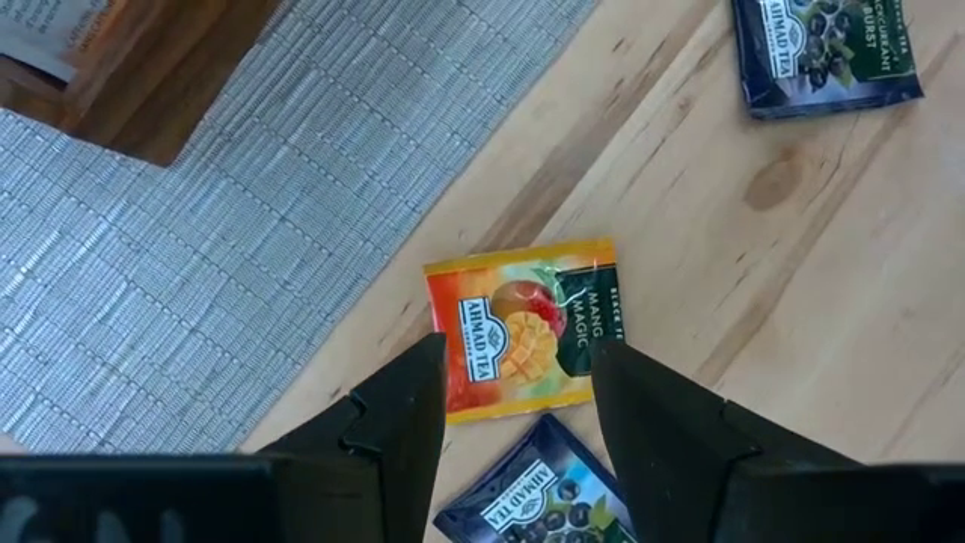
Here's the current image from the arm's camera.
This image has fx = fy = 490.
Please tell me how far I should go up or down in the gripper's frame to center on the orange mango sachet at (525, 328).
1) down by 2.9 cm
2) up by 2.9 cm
1
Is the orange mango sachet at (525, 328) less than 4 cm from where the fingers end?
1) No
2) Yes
1
